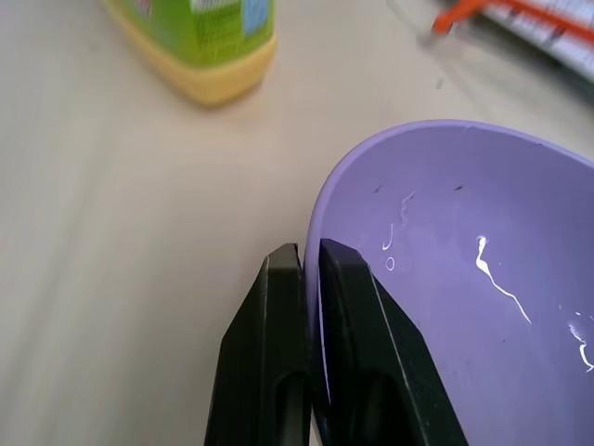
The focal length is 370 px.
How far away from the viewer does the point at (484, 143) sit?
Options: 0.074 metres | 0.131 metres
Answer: 0.131 metres
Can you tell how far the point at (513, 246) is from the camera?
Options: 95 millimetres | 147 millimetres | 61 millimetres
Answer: 147 millimetres
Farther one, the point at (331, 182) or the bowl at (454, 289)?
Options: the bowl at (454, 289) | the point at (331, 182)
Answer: the bowl at (454, 289)
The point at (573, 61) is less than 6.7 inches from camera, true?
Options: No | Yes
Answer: No
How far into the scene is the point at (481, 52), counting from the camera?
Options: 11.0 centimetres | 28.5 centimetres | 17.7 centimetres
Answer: 28.5 centimetres
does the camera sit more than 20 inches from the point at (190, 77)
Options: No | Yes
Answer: No
